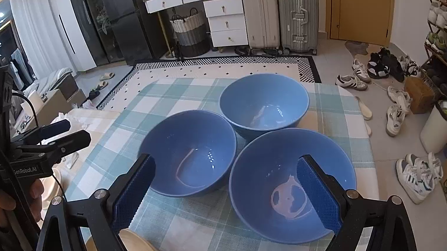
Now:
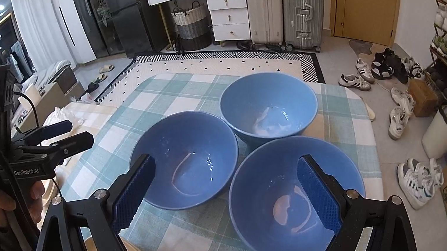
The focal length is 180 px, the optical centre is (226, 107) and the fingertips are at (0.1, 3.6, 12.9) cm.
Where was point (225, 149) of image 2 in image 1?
[225, 143]
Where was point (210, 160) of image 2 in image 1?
[211, 154]
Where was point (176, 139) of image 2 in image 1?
[179, 136]
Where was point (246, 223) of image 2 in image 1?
[247, 208]
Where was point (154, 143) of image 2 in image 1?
[158, 141]
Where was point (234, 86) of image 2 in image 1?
[232, 87]
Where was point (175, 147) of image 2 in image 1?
[178, 144]
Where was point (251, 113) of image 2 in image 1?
[249, 111]
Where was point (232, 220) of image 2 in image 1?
[234, 206]
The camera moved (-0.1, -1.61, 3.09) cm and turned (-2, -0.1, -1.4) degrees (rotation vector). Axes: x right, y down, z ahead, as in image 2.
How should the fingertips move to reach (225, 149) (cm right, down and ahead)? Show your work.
Same point in image 1: (225, 143)
Lens distortion: small
Without the rotation = (225, 143) rotated by (2, 0.1, 1.4) degrees = (225, 136)
Parallax in y = 136 - 149 = -13 px
Pixels from centre = 136 - 107 = 29 px
Depth = (focal length * move down - pixels from centre * move ahead) / parallax = (180 * (-1.61) - 29 * 3.09) / (-13) = (-289.8 - 89.61) / (-13) = -379.41 / (-13) = 29.2 cm
Right of the camera = (x - centre x) * depth / focal length = (225 - 226) * 29.2 / 180 = -0.2 cm
Down from the camera = (y - centre y) * depth / focal length = (149 - 107) * 29.2 / 180 = 6.8 cm
Offset = (right, down, depth) - fingertips = (-0.2, 6.8, 29.2) - (0.1, 3.6, 12.9) = (-0.3, 3.2, 16.3) cm
Between the fingers? no
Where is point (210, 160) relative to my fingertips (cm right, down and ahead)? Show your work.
Same point in image 1: (211, 154)
Lens distortion: small
Without the rotation = (211, 154) rotated by (2, 0.1, 1.4) degrees = (210, 147)
Parallax in y = 147 - 160 = -13 px
Pixels from centre = 147 - 107 = 40 px
Depth = (focal length * move down - pixels from centre * move ahead) / parallax = (180 * (-1.61) - 40 * 3.09) / (-13) = (-289.8 - 123.6) / (-13) = -413.4 / (-13) = 31.8 cm
Right of the camera ≈ -2.9 cm
Down from the camera ≈ 9.5 cm
Offset = (right, down, depth) - fingertips = (-2.9, 9.5, 31.8) - (0.1, 3.6, 12.9) = (-3.0, 5.9, 18.9) cm
Between the fingers? no
